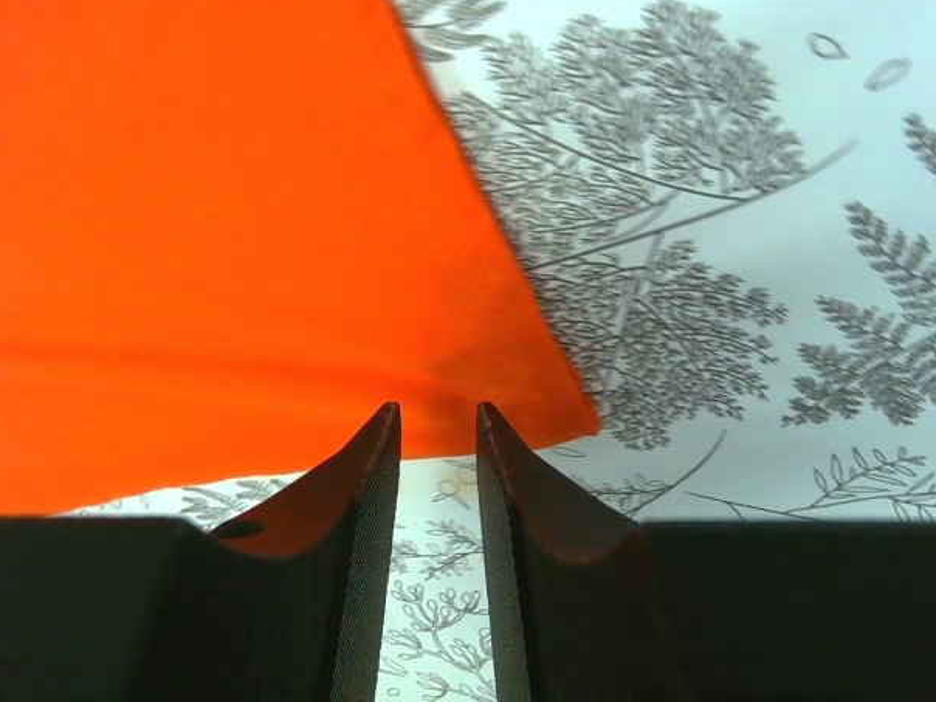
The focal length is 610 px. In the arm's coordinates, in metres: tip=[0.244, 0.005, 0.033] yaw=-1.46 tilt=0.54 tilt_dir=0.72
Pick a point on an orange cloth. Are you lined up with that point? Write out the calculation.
Orange cloth: pixel (227, 240)
Spot straight below the gripper: (466, 369)
Error right in the picture: about -0.074 m
Error up in the picture: about 0.030 m
Picture right, in the arm's axes = (cos(yaw), sin(yaw)) = (cos(-1.46), sin(-1.46)) = (0.111, -0.994)
Picture up, in the arm's axes = (-sin(yaw), cos(yaw)) = (0.994, 0.111)
Move = error right * picture right + error up * picture up = -0.074 * (0.111, -0.994) + 0.030 * (0.994, 0.111) = (0.022, 0.077) m
Goal = tip + move = (0.244, 0.005) + (0.022, 0.077) = (0.266, 0.082) m
Length of the move = sqrt(0.022^2 + 0.077^2) = 0.080 m
Lined up (within 0.02 m)? 0.080 >= 0.02, so no
